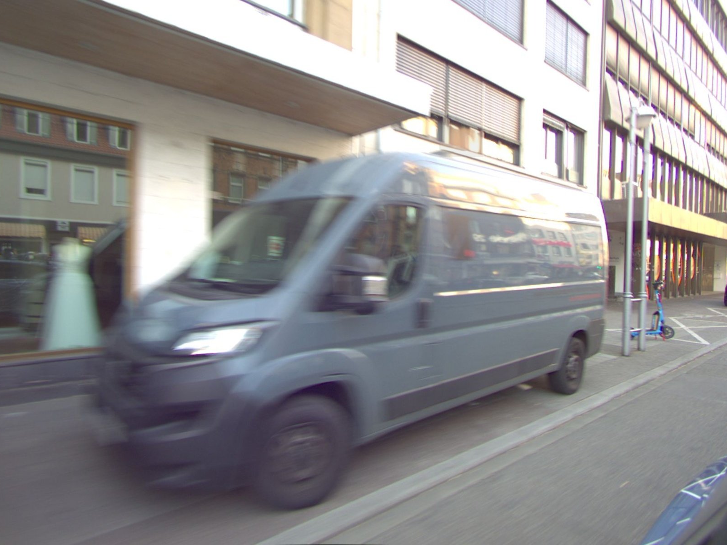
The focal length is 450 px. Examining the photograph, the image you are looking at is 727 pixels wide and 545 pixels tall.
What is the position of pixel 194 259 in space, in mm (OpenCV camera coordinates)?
(-1499, -112, 3907)

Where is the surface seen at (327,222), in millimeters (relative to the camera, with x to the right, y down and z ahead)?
(-246, -326, 3040)

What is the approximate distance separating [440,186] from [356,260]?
4.04ft

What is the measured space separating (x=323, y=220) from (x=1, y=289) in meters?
12.6

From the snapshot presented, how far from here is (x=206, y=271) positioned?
11.6 feet

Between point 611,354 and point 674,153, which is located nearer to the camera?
point 611,354

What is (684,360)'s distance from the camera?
7829 millimetres

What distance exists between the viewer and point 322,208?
325 centimetres

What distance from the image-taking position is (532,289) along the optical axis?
15.4ft

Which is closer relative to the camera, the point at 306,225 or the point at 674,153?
the point at 306,225

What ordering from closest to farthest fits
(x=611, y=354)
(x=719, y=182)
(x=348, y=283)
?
1. (x=348, y=283)
2. (x=611, y=354)
3. (x=719, y=182)

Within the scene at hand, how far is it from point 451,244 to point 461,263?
0.65 feet

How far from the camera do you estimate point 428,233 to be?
3.49 meters

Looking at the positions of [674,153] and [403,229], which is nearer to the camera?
[403,229]

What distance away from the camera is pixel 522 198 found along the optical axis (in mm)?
4546

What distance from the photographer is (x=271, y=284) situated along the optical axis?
9.22ft

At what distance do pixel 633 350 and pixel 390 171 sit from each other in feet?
23.9

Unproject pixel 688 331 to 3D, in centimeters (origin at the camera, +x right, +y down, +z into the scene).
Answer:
(767, 135, 1124)

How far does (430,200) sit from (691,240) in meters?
27.8

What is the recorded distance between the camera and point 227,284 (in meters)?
3.11

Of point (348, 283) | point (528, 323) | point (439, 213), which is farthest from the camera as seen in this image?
point (528, 323)

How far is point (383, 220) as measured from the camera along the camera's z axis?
3.25 metres

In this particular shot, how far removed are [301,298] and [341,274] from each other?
30 cm
